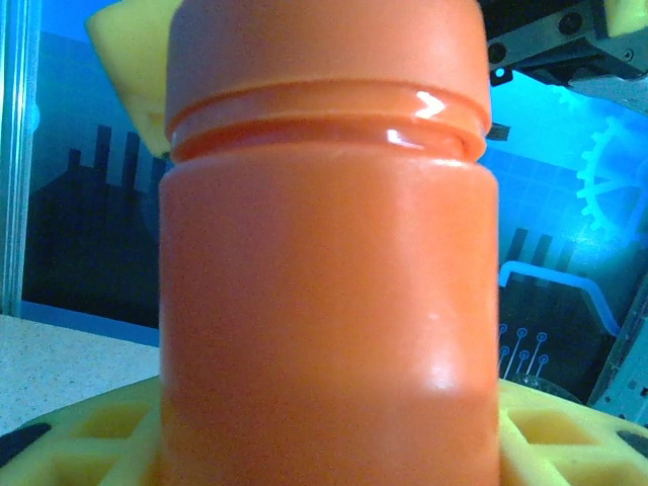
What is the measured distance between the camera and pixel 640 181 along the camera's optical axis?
2.007 ft

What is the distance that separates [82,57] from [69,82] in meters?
0.041

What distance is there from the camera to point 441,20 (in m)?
0.052

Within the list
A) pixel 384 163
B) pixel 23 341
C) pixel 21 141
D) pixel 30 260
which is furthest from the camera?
pixel 30 260

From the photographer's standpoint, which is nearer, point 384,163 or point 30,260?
point 384,163

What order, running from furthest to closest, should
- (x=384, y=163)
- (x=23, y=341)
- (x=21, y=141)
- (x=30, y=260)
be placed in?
1. (x=30, y=260)
2. (x=21, y=141)
3. (x=23, y=341)
4. (x=384, y=163)

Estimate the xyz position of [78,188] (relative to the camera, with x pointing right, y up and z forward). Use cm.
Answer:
(-37.5, 8.2, 59.6)

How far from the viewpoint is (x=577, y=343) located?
675 millimetres

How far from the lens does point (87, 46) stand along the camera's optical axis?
548 millimetres

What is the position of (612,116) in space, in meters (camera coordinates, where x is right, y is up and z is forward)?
(0.433, 0.189, 0.586)

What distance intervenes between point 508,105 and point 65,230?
0.704 metres

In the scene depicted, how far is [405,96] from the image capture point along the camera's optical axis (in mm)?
50

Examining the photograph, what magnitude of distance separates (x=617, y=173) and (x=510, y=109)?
0.203 m

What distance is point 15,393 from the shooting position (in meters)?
0.441

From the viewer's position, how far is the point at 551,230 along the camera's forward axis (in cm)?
62.7

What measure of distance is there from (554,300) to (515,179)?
21.9cm

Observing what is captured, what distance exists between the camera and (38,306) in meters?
0.641

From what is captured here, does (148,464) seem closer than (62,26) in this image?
Yes

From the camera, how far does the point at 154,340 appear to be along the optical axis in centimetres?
62.3

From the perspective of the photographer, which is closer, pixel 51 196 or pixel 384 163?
pixel 384 163

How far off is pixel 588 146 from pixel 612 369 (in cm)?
38.2

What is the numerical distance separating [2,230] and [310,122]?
28.20 inches

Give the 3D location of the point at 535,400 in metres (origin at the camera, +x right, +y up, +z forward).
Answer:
(0.039, -0.029, 0.072)
